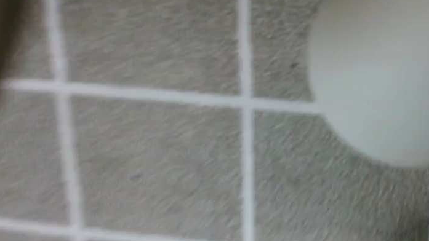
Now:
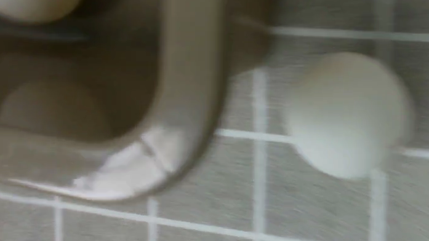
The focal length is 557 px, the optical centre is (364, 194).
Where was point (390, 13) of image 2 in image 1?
out of view
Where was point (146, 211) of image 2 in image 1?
[66, 220]
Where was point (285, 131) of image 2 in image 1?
[289, 92]
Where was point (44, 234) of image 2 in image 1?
out of view
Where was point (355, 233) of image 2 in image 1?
out of view
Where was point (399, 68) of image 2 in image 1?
out of view
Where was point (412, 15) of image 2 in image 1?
out of view
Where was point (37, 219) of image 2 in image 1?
out of view
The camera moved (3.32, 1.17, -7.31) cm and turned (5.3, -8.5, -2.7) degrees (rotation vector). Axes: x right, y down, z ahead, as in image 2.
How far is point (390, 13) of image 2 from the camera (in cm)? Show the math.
In image 1: out of view, so can't triangulate
Depth ~ 19.6 cm
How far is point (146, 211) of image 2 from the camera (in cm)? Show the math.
In image 1: (66, 220)
Lens distortion: small
Without the rotation = (66, 220) rotated by (-5.3, 8.5, 2.7) degrees = (161, 257)
Shift in y = 257 - 211 = 46 px
Pixels from centre = 257 - 194 = 63 px
Depth = (focal length * move down - pixels from centre * move ahead) / shift = (557 * 1.17 - 63 * (-7.31)) / 46 = (651.69 - (-460.53)) / 46 = 1112.22 / 46 = 24.2 cm
